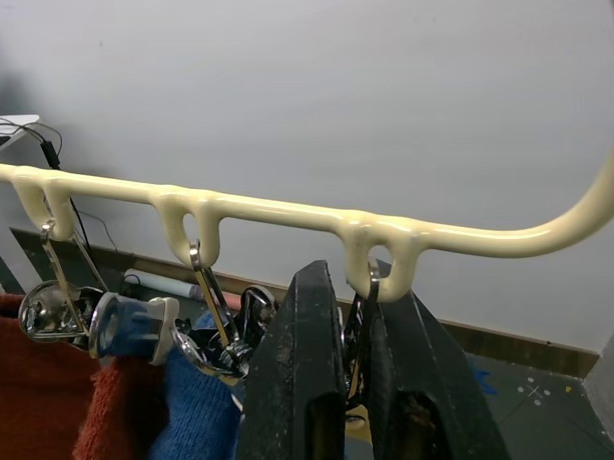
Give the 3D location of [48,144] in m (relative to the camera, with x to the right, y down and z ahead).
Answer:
(-0.604, -0.200, 0.904)

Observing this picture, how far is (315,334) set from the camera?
0.227 ft

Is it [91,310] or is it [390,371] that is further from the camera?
[91,310]

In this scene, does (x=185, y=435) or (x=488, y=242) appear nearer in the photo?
(x=488, y=242)

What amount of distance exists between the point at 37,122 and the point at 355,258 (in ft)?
3.588

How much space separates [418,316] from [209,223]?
0.046 metres

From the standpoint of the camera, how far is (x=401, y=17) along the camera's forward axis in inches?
27.31

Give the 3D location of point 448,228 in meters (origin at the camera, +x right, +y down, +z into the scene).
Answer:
(0.026, 0.000, 0.071)

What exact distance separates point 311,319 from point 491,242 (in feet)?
0.115

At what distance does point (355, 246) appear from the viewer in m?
0.074

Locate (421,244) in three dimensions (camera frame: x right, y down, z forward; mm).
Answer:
(21, 3, 71)

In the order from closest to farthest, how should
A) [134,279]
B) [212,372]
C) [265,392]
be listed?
[265,392], [212,372], [134,279]

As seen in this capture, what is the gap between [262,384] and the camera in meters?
0.063

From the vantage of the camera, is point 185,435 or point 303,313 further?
point 185,435

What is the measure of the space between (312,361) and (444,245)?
0.031m

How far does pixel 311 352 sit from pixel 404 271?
2.3 centimetres

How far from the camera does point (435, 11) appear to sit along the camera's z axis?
67.3 centimetres

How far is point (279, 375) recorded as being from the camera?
6.4 cm

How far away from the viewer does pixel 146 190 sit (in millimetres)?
86

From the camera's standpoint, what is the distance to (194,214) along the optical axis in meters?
0.083

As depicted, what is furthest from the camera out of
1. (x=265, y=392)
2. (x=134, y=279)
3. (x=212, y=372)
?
(x=134, y=279)

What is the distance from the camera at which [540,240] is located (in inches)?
2.71
